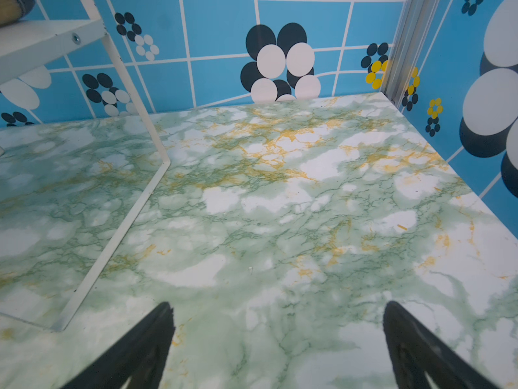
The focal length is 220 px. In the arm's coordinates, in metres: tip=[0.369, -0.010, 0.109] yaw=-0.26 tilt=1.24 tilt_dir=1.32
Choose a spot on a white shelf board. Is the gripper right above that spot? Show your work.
White shelf board: pixel (34, 42)
Spot straight below the gripper: (276, 357)
Gap right in the image: about -0.164 m
Gap up in the image: about 0.145 m
Image right, in the arm's axes = (cos(yaw), sin(yaw)) = (cos(-0.26), sin(-0.26)) = (0.966, -0.257)
Image up, in the arm's axes = (-sin(yaw), cos(yaw)) = (0.257, 0.966)
Move = gap right * image right + gap up * image up = -0.164 * (0.966, -0.257) + 0.145 * (0.257, 0.966) = (-0.121, 0.182) m
New position = tip + move = (0.369, -0.010) + (-0.121, 0.182) = (0.248, 0.172) m
Length of the move = sqrt((-0.121)^2 + 0.182^2) = 0.219 m
Lined up (within 0.02 m)? 0.219 >= 0.02, so no
